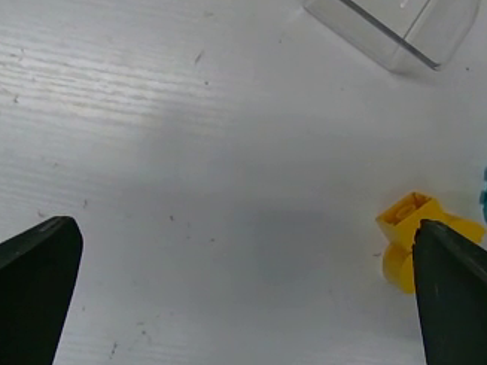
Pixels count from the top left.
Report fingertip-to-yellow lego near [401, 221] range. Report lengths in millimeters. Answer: 224
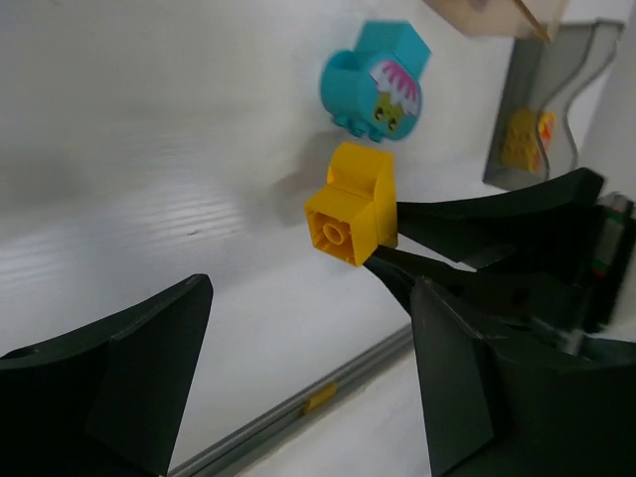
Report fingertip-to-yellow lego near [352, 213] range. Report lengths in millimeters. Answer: 55
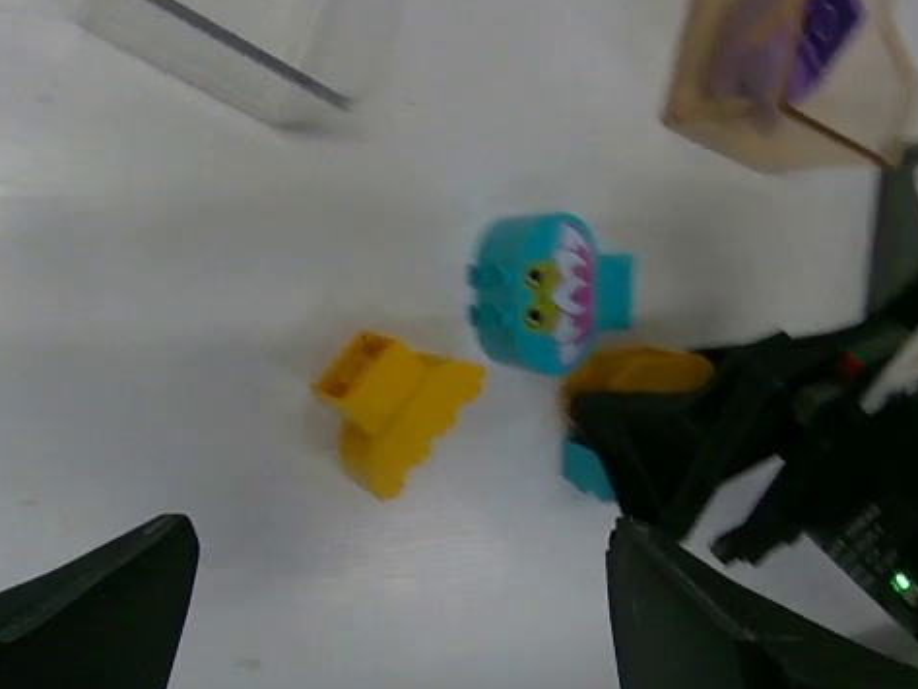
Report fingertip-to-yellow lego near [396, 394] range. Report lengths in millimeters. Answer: 132
